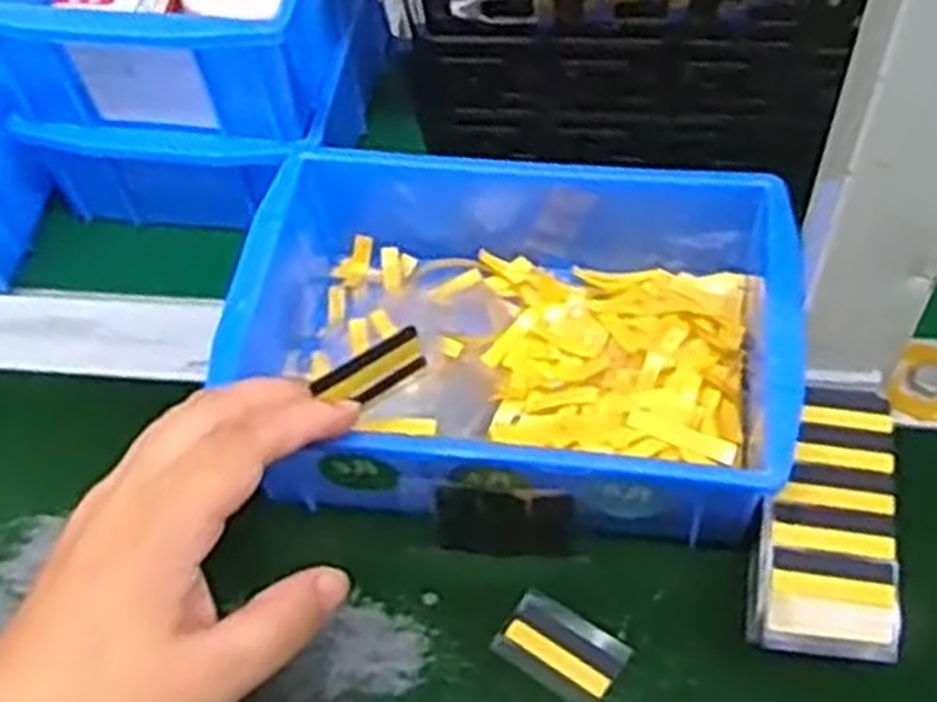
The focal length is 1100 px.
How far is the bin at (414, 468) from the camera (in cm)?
41.7
